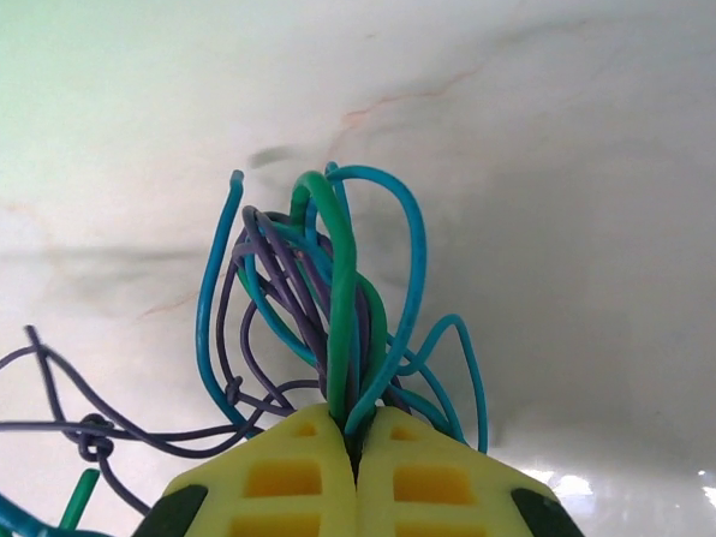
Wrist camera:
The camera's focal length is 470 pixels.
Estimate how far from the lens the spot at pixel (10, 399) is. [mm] 162 millimeters
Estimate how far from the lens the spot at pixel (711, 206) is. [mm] 94 millimeters
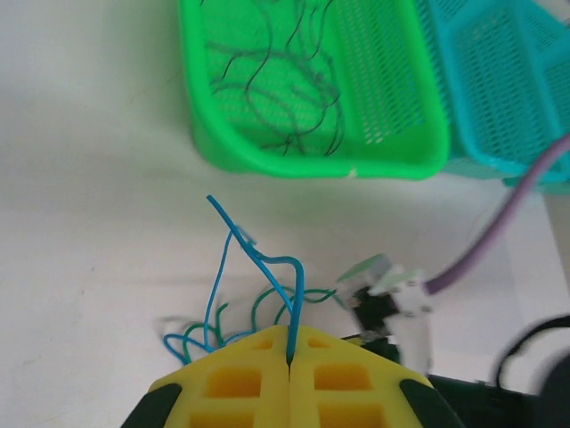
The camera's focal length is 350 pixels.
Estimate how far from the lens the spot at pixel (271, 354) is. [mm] 75 millimeters
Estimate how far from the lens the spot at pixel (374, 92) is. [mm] 395 millimeters
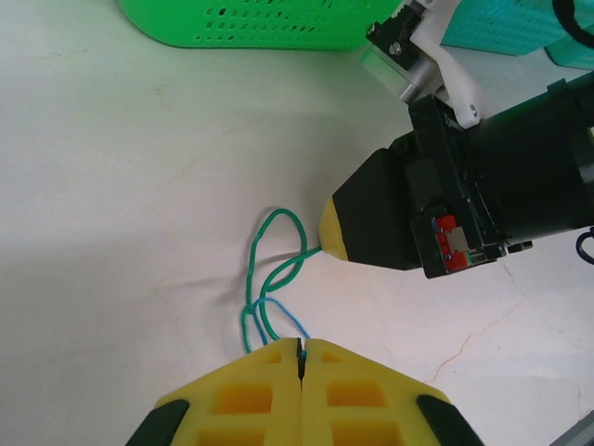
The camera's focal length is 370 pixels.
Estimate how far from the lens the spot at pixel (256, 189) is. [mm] 221 millimeters
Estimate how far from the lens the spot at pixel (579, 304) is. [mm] 327 millimeters
